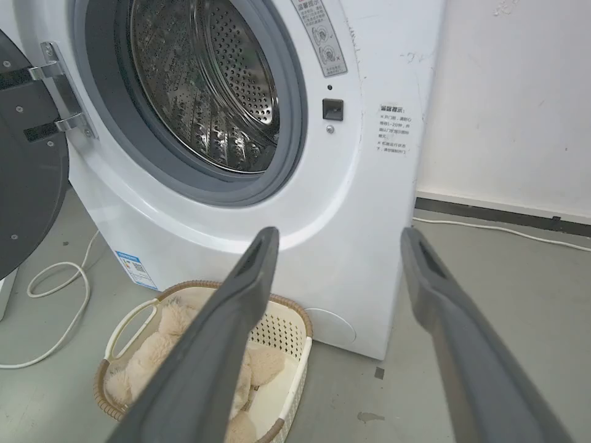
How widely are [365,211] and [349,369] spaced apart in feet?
1.214

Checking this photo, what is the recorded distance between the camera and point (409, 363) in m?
0.567

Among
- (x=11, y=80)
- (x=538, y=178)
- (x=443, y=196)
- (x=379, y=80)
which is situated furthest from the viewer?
(x=443, y=196)

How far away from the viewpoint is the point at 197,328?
7.3cm

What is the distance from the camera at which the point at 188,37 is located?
0.441m

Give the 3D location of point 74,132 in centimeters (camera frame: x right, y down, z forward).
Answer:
(-35.2, -14.2, 51.3)

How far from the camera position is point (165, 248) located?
23.78 inches

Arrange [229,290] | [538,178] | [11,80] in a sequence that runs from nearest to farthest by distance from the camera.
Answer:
1. [229,290]
2. [11,80]
3. [538,178]

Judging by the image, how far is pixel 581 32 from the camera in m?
0.520

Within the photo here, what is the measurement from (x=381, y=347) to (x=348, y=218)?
28.9 centimetres

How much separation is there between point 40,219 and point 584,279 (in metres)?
1.120

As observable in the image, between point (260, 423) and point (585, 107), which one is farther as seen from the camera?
point (585, 107)

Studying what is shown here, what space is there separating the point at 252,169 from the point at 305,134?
0.190m

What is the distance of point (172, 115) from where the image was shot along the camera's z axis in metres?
0.547

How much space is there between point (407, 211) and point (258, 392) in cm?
44.2

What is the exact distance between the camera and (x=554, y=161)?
674mm

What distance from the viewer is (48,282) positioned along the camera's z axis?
0.857 metres

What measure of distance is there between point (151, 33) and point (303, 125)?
0.954ft

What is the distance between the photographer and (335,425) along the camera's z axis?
506 millimetres

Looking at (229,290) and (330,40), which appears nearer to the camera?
(229,290)

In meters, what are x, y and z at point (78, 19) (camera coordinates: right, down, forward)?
(-0.267, -0.250, 0.388)

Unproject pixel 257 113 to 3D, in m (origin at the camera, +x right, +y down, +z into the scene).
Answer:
(-0.058, -0.164, 0.464)

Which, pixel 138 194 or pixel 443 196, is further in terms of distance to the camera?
pixel 443 196
